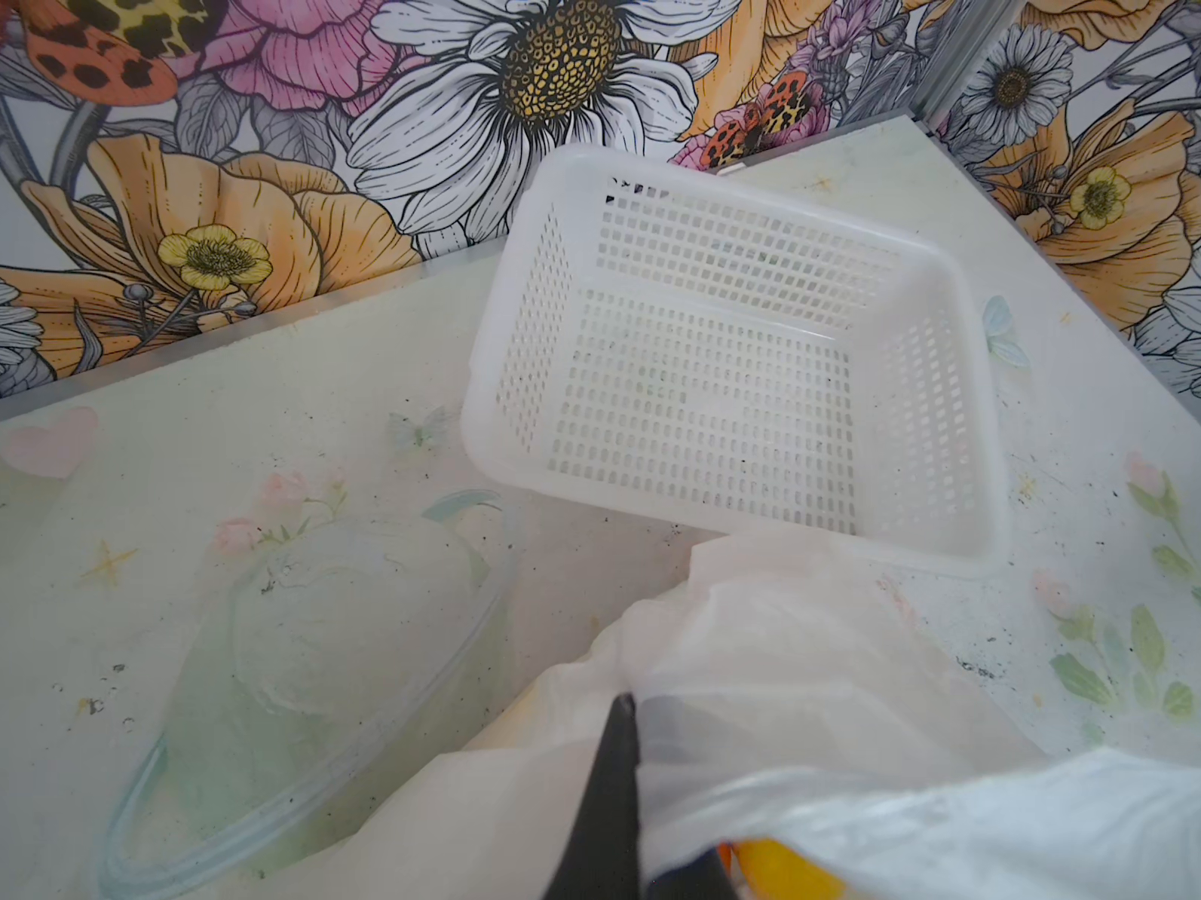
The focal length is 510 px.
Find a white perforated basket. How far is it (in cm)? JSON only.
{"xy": [728, 362], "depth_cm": 46.1}
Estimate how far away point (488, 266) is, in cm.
46.1
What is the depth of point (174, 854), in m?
0.276
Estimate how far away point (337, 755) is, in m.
0.305
